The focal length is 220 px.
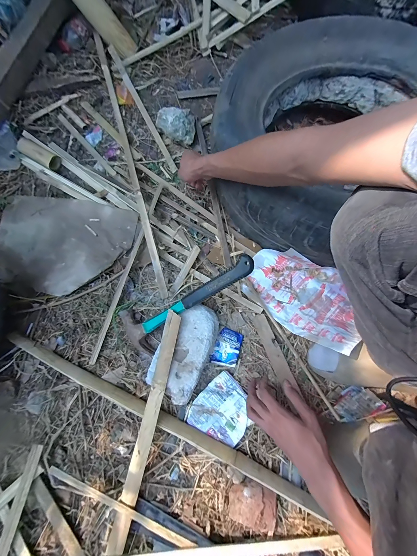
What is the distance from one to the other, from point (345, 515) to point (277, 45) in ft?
3.064

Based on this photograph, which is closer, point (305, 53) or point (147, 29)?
point (305, 53)

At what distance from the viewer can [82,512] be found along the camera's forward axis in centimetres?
42.8

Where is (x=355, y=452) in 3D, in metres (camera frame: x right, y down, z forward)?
(0.269, 0.319, 0.406)

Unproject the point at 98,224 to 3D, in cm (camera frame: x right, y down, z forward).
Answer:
(-30.3, -14.7, 61.3)

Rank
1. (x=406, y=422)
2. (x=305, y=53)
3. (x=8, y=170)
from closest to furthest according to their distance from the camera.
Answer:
(x=406, y=422) < (x=305, y=53) < (x=8, y=170)

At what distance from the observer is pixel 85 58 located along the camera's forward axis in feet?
2.502

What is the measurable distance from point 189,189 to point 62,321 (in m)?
0.496

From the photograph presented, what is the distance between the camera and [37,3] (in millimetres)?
648

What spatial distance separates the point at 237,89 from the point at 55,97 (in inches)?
23.43

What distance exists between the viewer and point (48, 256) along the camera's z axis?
0.606 m

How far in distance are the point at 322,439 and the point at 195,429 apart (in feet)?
0.795

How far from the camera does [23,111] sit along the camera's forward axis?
2.224ft

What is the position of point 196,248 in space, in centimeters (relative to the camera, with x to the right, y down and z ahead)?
(-3.1, -7.8, 58.0)

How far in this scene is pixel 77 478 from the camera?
1.451ft

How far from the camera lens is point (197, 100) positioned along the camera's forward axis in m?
0.719

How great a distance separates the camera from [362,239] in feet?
0.665

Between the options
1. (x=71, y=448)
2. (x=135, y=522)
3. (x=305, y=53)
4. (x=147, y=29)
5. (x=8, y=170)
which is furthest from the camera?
(x=147, y=29)

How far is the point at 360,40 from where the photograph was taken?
54.9cm

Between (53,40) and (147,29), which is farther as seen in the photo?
(147,29)

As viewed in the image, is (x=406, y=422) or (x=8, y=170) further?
(x=8, y=170)

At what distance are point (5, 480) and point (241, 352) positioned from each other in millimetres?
540

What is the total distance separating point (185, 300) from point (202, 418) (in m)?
0.254
